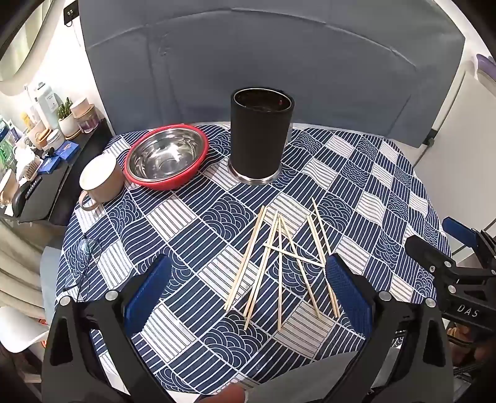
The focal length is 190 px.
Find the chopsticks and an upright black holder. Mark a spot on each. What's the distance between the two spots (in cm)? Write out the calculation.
Chopsticks: pixel (280, 263), depth ≈ 29.4 cm
Upright black holder: pixel (260, 136), depth ≈ 29.8 cm
Offset in the image plane ≈ 20.7 cm
Depth offset = 29.8 − 29.4 = 0.4 cm
Total distance = √(offset in the image plane² + depth offset²) = √(20.7² + 0.4²) = 20.7 cm
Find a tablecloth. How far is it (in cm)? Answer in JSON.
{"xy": [198, 216], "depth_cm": 34.0}
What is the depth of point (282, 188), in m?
0.386
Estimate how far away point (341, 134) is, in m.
0.511
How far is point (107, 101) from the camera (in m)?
0.381
